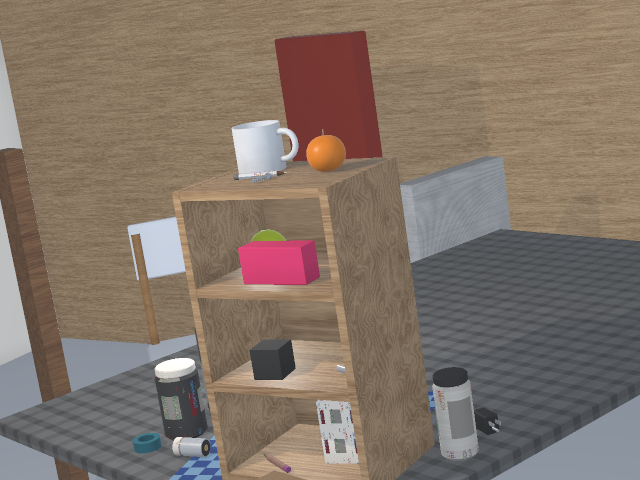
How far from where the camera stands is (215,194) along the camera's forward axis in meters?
1.937

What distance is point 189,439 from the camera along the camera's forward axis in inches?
87.06

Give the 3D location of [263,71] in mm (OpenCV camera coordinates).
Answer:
(-221, -659, 4826)

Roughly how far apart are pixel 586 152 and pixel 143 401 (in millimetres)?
2154

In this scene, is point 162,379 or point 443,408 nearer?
point 443,408

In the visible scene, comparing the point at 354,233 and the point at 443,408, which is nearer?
the point at 354,233

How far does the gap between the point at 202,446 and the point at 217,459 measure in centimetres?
3.6

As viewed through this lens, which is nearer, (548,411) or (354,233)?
(354,233)

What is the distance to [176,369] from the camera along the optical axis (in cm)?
227.7

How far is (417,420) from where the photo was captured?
205.8 centimetres

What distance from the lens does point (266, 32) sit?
4.768 m

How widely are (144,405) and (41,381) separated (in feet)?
3.888

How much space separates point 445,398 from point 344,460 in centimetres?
20.1

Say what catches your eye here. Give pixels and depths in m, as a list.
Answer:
- mug (262, 146): 2.017 m

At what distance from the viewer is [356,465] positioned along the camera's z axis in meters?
2.035

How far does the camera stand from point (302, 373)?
202.6cm

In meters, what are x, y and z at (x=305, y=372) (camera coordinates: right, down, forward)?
(-0.024, 0.218, 2.029)

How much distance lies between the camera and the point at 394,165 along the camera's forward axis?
1995 mm
